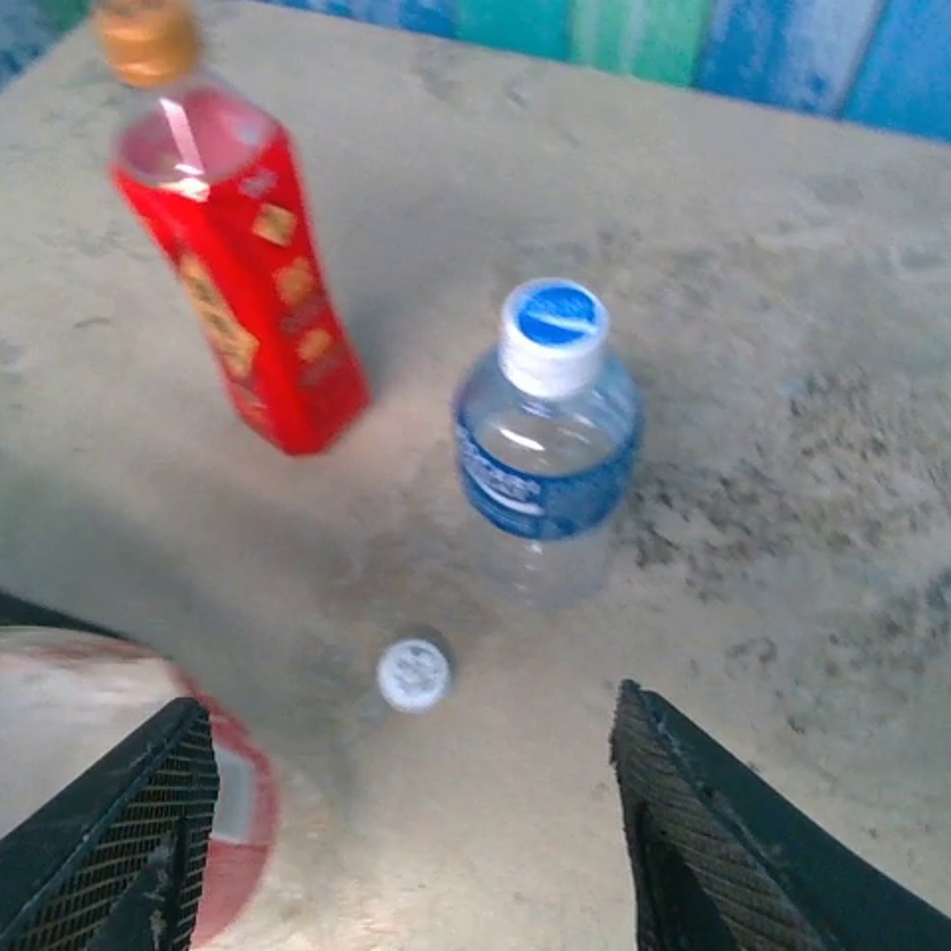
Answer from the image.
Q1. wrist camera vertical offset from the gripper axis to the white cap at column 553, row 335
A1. Up: 0.3 centimeters

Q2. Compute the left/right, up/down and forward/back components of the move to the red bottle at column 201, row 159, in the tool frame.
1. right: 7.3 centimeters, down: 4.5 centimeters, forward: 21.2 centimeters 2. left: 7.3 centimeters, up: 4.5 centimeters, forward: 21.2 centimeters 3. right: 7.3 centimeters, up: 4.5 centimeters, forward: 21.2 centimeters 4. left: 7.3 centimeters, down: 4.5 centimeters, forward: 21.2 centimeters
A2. 2

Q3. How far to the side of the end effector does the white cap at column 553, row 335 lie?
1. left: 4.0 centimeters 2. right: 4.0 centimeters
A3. 2

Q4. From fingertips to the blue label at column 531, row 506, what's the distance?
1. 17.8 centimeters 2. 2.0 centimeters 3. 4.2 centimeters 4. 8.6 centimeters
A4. 1

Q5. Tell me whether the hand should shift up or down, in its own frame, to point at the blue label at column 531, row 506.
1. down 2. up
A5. 1

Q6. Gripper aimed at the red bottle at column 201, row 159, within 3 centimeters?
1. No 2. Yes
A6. 1

